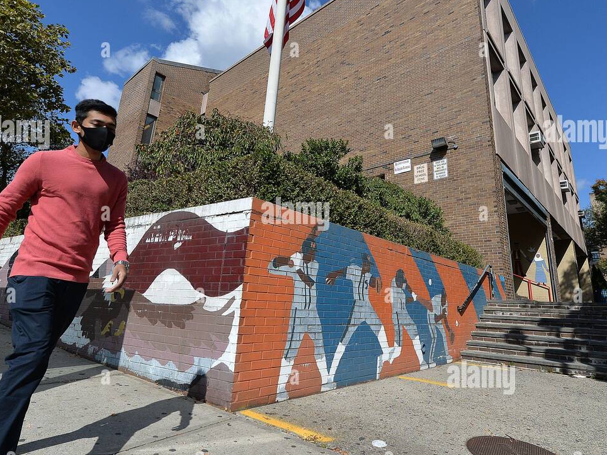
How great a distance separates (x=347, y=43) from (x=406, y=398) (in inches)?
661

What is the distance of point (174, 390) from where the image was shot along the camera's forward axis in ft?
12.4

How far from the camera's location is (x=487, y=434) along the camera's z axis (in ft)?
11.2

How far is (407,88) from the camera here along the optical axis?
48.8 ft

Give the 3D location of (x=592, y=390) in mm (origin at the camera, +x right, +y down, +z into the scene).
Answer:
(4531, 2567, 5841)

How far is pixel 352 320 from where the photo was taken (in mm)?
5036

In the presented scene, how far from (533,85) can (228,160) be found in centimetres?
2233

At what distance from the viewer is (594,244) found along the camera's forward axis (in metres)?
32.4

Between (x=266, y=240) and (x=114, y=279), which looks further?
(x=266, y=240)

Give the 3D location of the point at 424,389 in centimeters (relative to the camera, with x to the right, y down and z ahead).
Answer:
(168, 228, 516)

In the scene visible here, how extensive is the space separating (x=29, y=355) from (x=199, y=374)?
1988mm

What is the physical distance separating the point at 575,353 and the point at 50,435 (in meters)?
8.94

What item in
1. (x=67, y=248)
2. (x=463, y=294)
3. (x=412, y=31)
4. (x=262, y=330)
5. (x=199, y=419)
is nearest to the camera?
(x=67, y=248)

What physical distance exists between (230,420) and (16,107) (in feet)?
37.8

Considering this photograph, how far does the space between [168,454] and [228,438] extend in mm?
500

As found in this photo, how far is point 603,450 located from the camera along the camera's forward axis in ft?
10.5

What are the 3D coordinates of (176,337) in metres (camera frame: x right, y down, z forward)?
(-1.37, 1.19, 3.93)

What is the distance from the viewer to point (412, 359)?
653 cm

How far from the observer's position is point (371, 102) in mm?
15968

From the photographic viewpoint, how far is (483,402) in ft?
15.2

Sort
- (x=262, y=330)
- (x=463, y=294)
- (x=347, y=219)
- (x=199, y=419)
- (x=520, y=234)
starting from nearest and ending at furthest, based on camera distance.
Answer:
(x=199, y=419) → (x=262, y=330) → (x=347, y=219) → (x=463, y=294) → (x=520, y=234)

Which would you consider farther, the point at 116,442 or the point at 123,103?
the point at 123,103

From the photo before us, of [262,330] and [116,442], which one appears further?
[262,330]
